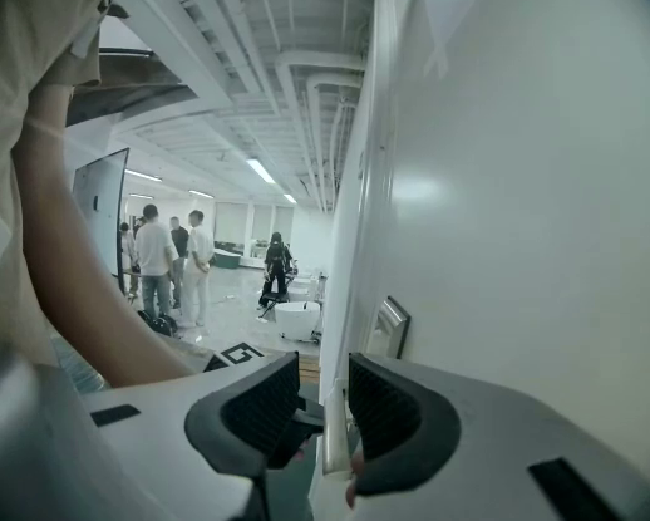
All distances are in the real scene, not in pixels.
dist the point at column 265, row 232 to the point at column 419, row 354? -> Approx. 4.67m
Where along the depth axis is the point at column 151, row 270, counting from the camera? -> Approx. 1.93m
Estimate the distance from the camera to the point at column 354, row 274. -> Approx. 0.38m
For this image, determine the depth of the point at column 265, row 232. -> Approx. 4.49m
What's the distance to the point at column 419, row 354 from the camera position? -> Approx. 0.14m
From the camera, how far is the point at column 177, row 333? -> Approx. 2.05m
